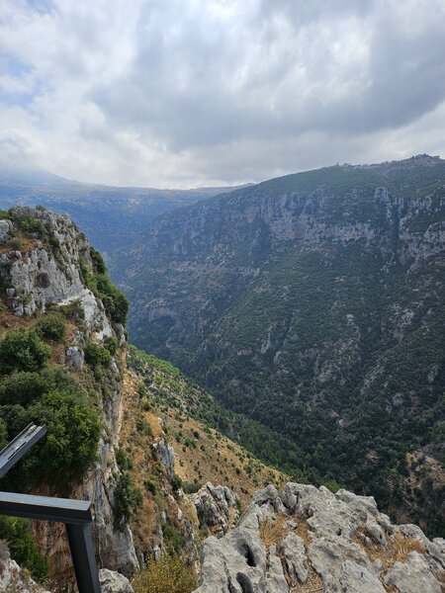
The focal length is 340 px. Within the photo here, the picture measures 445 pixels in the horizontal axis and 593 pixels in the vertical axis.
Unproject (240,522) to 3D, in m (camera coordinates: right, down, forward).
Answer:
(1.09, 13.46, 20.22)

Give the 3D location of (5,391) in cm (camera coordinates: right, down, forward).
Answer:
(-1191, 524, 1862)

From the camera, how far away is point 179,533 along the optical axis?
1105 inches

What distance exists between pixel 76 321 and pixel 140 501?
49.8ft

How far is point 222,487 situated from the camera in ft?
144

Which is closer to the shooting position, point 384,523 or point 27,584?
point 27,584

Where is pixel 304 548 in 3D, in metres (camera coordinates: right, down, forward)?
(4.11, 12.67, 17.09)

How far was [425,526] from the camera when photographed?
72.9 metres

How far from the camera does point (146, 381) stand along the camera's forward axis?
76.0m

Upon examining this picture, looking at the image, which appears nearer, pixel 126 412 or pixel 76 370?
pixel 76 370

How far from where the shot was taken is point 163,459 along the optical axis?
107 feet

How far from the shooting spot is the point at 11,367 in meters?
20.7

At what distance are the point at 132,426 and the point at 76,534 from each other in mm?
29908

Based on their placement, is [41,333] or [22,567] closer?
[22,567]

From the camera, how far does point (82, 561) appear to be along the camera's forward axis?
5.78 m

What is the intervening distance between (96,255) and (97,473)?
1187 inches

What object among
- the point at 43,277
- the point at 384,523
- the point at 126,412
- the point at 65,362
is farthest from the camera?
the point at 126,412

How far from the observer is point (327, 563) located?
16.0 meters

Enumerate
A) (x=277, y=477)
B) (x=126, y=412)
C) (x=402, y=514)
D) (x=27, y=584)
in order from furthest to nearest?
(x=402, y=514) > (x=277, y=477) > (x=126, y=412) > (x=27, y=584)

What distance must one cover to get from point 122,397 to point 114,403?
715cm

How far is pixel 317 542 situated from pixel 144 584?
8.77 meters

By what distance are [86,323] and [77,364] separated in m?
5.47

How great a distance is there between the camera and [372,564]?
53.6 ft
